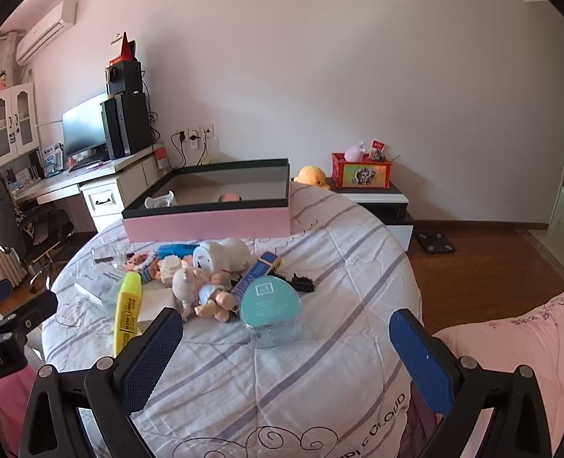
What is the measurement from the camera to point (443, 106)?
49.23 inches

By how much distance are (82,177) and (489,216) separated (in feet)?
9.698

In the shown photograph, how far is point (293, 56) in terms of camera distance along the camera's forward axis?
1.185m

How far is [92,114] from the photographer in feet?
3.805

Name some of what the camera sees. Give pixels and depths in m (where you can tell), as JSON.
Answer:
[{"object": "yellow highlighter", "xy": [128, 307], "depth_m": 0.205}, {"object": "pink bed", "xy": [530, 347]}, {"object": "blue box", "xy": [257, 273], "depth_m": 0.252}, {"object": "red box", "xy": [361, 175], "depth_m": 1.315}, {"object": "teal-lidded container", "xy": [271, 311], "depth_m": 0.193}, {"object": "doll", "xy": [205, 291], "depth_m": 0.224}]

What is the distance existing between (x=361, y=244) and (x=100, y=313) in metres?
0.350

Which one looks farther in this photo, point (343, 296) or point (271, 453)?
point (343, 296)

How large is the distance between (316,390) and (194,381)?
9.9 cm

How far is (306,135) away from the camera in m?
1.419

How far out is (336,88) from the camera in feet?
4.164

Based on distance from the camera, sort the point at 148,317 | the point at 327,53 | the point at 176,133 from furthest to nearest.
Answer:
the point at 176,133
the point at 327,53
the point at 148,317

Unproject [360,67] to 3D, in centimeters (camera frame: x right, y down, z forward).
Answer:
(46.4, -96.9, 119.6)

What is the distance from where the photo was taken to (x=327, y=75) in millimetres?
1236

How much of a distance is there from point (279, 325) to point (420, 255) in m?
1.527

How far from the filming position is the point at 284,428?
0.132 metres

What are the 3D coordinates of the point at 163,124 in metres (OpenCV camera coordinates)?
(-0.770, -0.685, 1.376)

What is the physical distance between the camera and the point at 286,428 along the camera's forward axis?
5.20 inches

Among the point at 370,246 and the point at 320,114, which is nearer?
the point at 370,246
